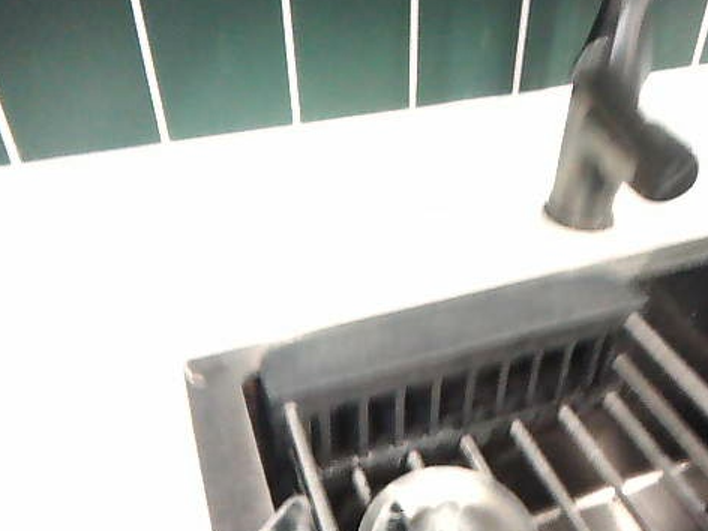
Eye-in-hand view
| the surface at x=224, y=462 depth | 28.7 cm. |
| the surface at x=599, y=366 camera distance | 38.1 cm. |
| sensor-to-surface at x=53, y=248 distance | 40.9 cm. |
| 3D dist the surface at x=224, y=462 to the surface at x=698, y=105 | 43.5 cm. |
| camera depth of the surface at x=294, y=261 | 40.5 cm. |
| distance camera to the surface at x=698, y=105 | 50.4 cm. |
